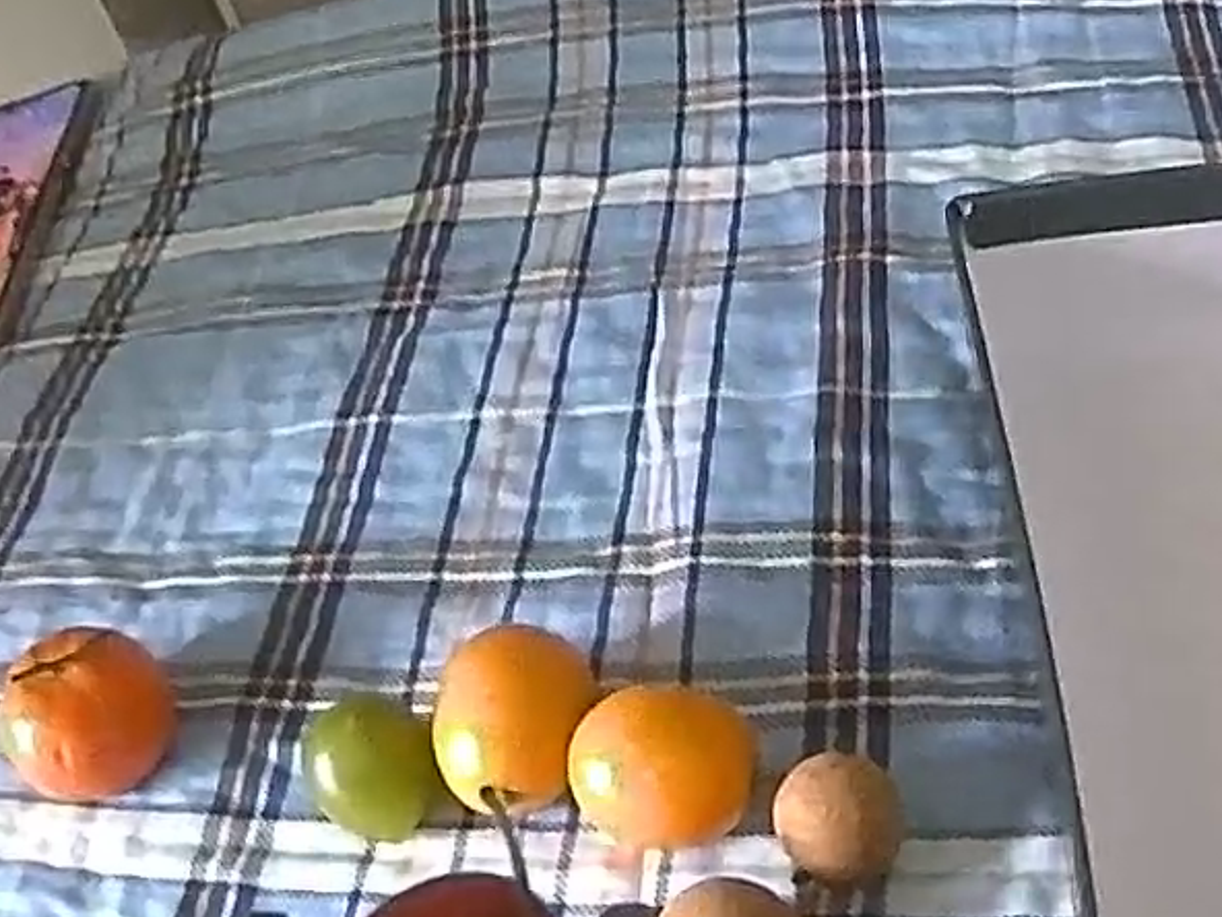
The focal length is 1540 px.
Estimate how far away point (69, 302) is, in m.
0.49
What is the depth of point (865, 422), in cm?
34.1
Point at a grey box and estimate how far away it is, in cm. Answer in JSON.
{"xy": [1004, 381], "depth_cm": 32.4}
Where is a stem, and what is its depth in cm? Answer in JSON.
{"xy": [506, 833], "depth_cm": 29.2}
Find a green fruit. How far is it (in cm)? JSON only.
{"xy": [370, 763], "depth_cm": 30.0}
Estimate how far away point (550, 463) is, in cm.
36.7
